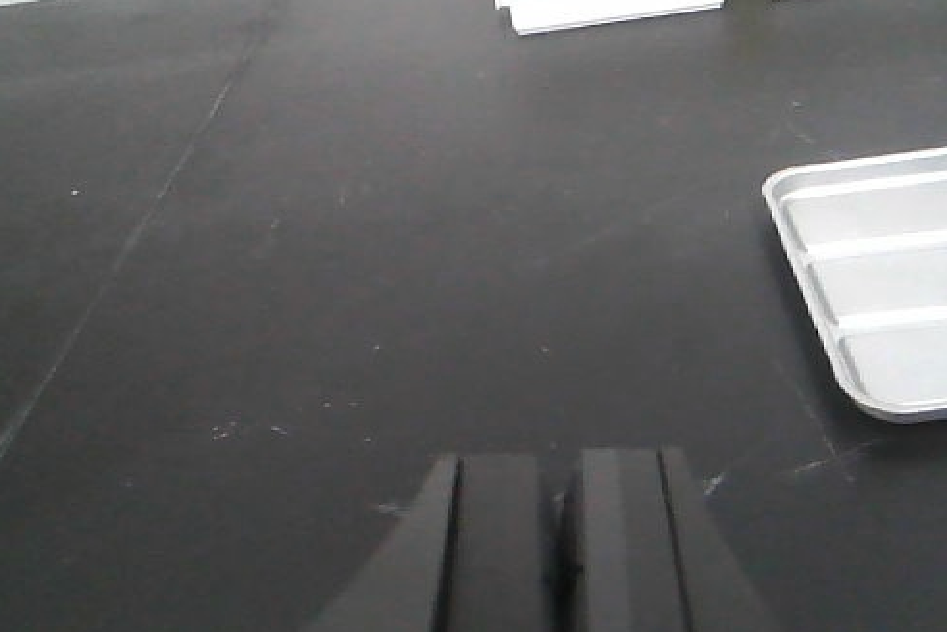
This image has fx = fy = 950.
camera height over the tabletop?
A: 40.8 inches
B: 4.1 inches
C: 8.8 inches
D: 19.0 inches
C: 8.8 inches
